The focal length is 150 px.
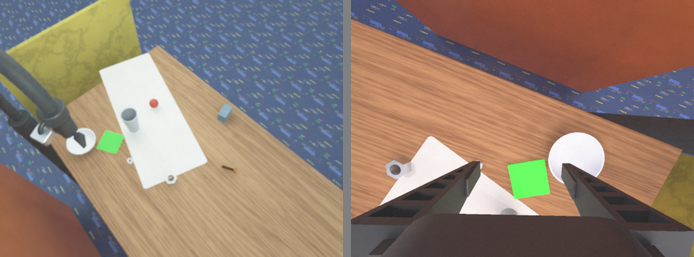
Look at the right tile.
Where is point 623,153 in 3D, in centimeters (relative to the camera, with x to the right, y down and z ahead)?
(22.3, 5.4, 32.5)

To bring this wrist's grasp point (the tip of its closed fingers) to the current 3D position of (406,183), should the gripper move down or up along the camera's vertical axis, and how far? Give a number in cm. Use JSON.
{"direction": "down", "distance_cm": 9.4}

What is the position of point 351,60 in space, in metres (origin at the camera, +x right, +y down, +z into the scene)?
(-0.356, -0.141, 0.306)

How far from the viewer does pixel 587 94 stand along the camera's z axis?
3.569 feet

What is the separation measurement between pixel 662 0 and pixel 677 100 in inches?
48.25

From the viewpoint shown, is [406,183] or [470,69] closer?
[470,69]

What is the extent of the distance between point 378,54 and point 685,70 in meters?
1.668

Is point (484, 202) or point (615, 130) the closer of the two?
point (615, 130)

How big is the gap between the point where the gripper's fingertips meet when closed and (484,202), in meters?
0.279

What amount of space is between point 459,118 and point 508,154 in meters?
0.134

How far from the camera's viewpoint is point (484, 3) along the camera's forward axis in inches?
18.04

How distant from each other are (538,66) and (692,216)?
868mm

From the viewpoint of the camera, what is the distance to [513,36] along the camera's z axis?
1.986 feet

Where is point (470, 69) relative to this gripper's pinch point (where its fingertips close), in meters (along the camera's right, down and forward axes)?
(-0.106, -0.156, 0.184)

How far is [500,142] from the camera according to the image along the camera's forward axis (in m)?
0.326

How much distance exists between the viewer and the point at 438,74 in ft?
1.007

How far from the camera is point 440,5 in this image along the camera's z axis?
59.0 cm

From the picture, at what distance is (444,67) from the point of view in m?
0.305

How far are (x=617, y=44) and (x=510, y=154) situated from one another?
42.2 cm

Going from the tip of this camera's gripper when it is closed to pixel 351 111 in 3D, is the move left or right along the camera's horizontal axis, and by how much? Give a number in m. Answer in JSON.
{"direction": "left", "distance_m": 0.372}

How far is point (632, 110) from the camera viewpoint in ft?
3.610

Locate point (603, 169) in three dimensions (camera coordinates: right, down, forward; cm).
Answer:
(18.3, 9.1, 33.1)

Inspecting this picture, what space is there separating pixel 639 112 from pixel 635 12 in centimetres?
104.2

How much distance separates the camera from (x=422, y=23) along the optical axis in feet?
3.400
